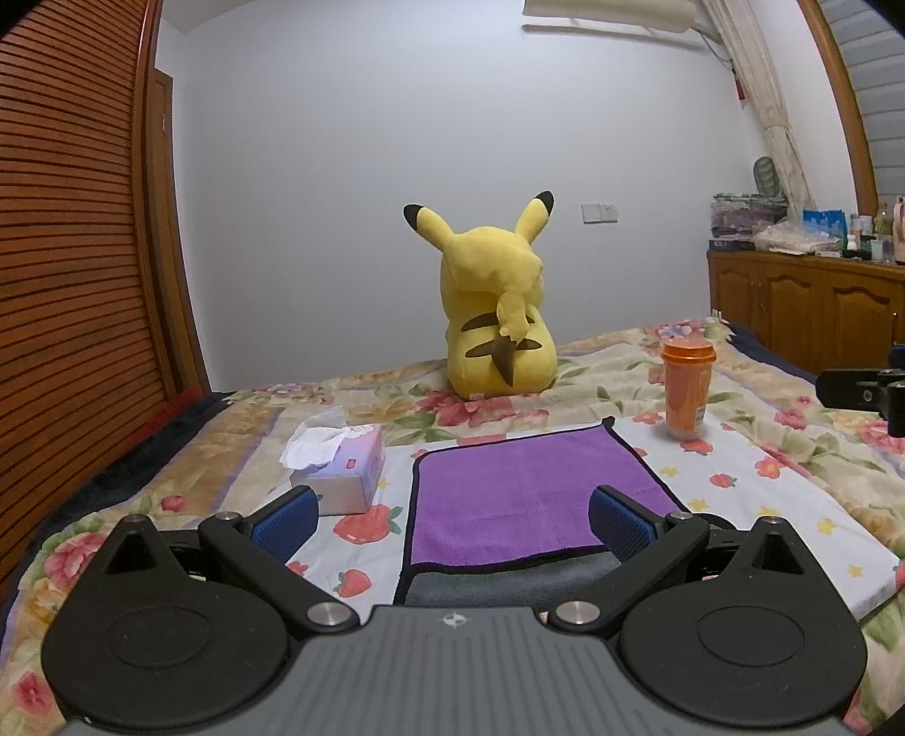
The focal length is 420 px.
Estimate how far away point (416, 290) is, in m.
1.810
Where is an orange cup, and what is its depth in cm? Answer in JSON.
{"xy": [689, 359], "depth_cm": 50.3}
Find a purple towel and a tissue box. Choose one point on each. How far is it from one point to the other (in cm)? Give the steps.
Purple towel: at (510, 499), depth ≈ 46.9 cm
Tissue box: at (344, 486), depth ≈ 47.2 cm
Difference in the image plane ≈ 19.3 cm
Depth difference = 47.2 − 46.9 = 0.3 cm
Distance = √(difference in the image plane² + depth difference²) = √(19.3² + 0.3²) = 19.3 cm
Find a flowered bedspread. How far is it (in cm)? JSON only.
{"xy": [611, 374], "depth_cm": 90.7}
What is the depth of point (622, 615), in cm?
6.1
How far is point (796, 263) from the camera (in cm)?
116.2
